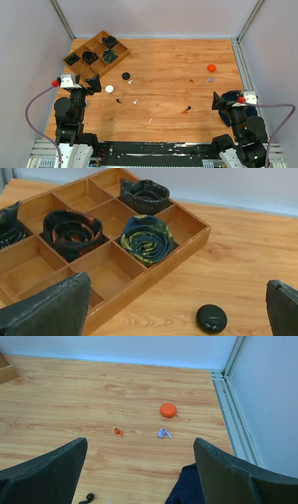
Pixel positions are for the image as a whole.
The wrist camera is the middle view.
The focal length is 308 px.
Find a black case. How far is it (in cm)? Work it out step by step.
Location: (211, 318)
Edges: (195, 319), (226, 319)
Apparent size = 226 − 195 = 31 px
True size ≈ 4.9 cm
Distance from the camera = focal length × true size / apparent size = 308 × 4.9 / 31 = 48.7 cm
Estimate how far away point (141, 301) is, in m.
0.490
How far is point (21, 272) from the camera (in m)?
0.476
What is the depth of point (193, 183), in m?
0.720
